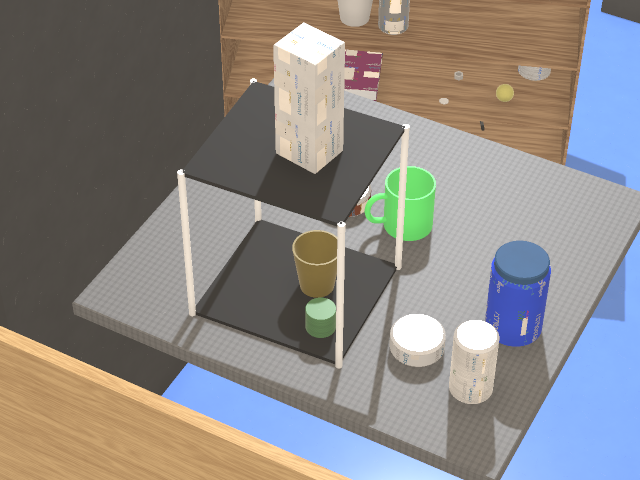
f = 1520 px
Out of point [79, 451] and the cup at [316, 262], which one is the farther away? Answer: cup at [316, 262]
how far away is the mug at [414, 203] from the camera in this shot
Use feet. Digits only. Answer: 8.1
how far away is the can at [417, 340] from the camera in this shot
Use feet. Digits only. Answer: 7.6
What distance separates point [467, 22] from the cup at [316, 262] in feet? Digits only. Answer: 3.5
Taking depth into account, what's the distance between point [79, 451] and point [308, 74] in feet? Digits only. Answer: 1.9
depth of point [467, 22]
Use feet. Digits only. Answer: 10.9
